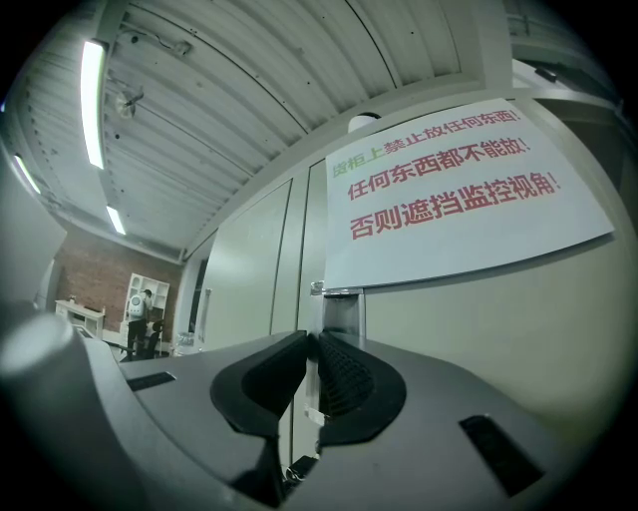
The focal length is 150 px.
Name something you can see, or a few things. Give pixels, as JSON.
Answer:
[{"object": "signed door", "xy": [498, 328]}]

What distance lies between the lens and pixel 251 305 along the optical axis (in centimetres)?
15.6

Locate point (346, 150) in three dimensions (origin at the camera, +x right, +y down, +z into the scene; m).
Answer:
(0.031, -0.110, 0.136)

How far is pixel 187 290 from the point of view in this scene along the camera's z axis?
274.2 centimetres

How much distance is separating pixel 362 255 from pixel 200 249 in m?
3.443

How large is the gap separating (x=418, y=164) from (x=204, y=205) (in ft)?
8.061

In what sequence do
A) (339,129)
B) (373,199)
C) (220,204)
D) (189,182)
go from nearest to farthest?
(373,199), (339,129), (189,182), (220,204)

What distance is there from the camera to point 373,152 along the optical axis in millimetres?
121

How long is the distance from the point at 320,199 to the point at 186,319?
13.123 ft

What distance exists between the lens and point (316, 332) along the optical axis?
107mm

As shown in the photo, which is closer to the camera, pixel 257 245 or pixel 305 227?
pixel 305 227

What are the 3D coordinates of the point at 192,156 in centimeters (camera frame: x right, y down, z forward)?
(-122.1, -99.3, 107.6)

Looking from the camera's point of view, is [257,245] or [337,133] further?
[337,133]

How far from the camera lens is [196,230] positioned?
2.415 meters

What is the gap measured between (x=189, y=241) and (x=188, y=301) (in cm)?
137.7

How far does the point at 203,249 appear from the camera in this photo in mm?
2601

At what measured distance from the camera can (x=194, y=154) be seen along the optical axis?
1061 mm

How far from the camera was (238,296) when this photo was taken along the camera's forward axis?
180 millimetres
